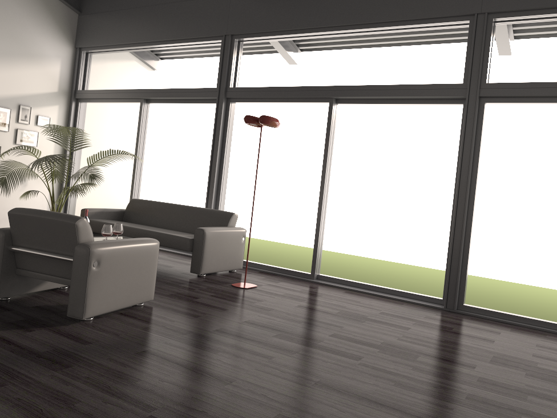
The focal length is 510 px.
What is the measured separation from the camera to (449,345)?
3931mm

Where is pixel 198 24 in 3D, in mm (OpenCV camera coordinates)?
(-1134, -2611, 7045)

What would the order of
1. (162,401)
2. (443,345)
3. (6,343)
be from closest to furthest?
(162,401)
(6,343)
(443,345)

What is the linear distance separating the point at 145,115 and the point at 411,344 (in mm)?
5554

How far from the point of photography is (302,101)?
6265 mm

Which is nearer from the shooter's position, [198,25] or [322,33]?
[322,33]

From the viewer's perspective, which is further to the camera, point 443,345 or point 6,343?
point 443,345

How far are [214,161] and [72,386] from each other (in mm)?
4654

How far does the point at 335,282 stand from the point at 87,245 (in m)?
3.35

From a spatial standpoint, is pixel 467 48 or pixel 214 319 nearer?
pixel 214 319

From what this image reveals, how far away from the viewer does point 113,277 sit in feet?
12.0

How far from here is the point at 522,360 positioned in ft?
12.3

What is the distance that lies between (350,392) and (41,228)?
7.83 feet

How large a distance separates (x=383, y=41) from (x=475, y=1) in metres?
2.46

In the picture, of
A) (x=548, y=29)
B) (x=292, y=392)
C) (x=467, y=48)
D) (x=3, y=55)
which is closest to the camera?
(x=292, y=392)

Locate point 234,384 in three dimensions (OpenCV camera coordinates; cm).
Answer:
(-23, 92, 271)

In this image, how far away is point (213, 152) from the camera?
6.88 meters

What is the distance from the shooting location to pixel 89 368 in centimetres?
271

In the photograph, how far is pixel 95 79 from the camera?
8.86 metres

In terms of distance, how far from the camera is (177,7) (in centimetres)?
725

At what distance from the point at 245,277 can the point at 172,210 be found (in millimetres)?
1789

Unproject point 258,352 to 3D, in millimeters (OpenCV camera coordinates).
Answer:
(-126, 914, 3279)

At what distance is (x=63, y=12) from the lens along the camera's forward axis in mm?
8170
